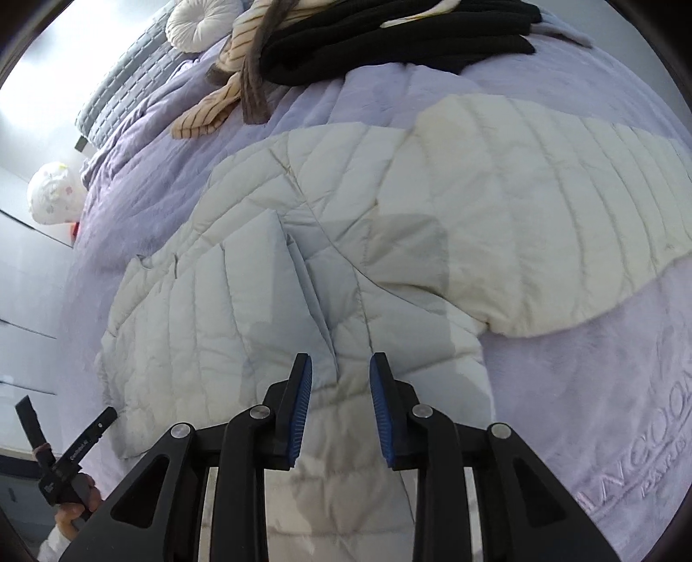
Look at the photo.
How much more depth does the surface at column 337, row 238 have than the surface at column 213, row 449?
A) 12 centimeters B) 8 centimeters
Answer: B)
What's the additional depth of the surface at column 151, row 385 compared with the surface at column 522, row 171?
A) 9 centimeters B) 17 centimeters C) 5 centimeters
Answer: A)
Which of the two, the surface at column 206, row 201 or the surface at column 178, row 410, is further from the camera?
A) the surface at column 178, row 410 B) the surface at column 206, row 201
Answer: B)
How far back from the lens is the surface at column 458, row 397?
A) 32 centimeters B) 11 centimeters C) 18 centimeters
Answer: B)
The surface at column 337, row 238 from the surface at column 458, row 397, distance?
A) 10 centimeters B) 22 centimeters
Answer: A)
